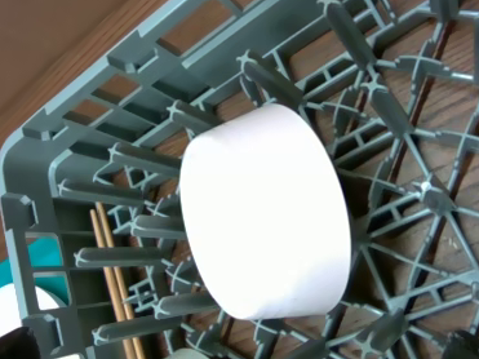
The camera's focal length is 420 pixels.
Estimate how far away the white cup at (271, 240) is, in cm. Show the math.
Physical size ≈ 10.4 cm
Edge pixels: (237, 119), (293, 315)
Size in pixels = √((293 − 237)² + (315 − 119)²) = 204 px
Distance from the camera = focal length × physical size / size in pixels = 420 × 10.4 / 204 = 21.4 cm
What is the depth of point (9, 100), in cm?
49.7
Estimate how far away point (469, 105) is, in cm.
24.6
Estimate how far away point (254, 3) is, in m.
0.263
